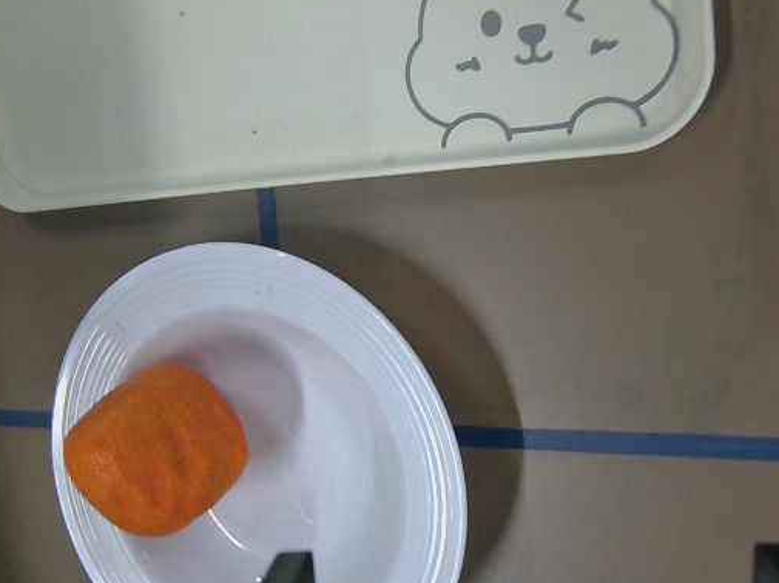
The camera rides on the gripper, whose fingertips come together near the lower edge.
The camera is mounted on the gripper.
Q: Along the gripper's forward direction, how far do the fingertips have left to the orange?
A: approximately 5.8 inches
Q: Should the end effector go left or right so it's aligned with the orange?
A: left
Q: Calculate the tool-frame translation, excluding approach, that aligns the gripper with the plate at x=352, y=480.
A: left by 2.9 inches and down by 1.7 inches
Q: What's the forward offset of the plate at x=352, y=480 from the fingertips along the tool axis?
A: approximately 7.1 inches
